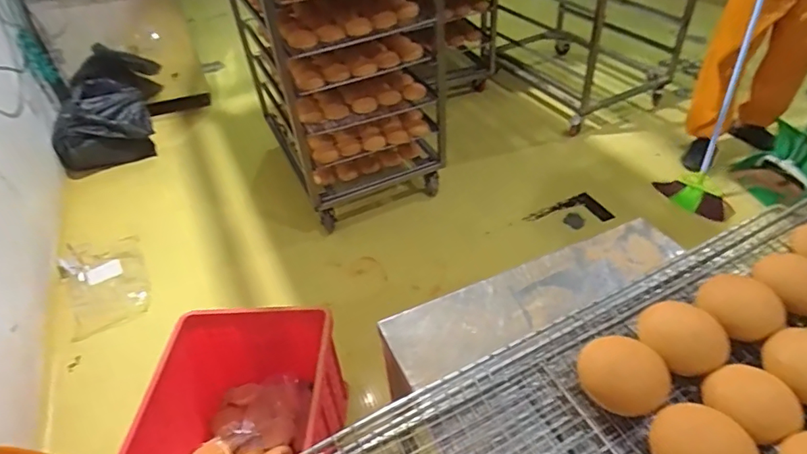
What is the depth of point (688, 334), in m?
0.60
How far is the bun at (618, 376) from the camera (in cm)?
60.2
